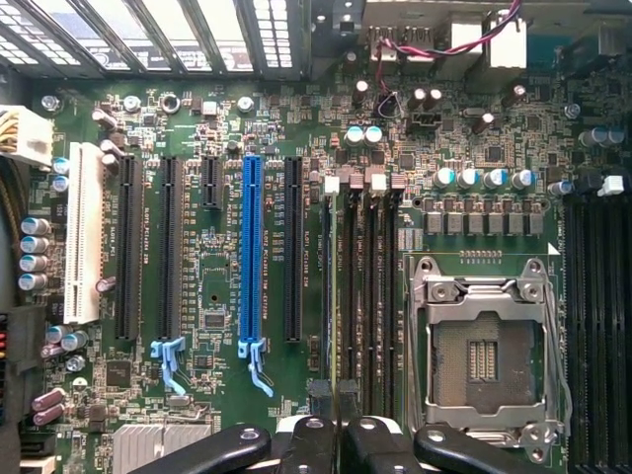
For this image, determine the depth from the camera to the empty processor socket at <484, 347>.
~7.7 in
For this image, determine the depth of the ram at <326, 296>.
~7.7 in
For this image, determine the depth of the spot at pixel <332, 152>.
~7.9 in
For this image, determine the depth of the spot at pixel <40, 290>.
~7.6 in
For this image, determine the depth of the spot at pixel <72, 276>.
~7.1 in
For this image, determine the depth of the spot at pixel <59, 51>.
~6.9 in
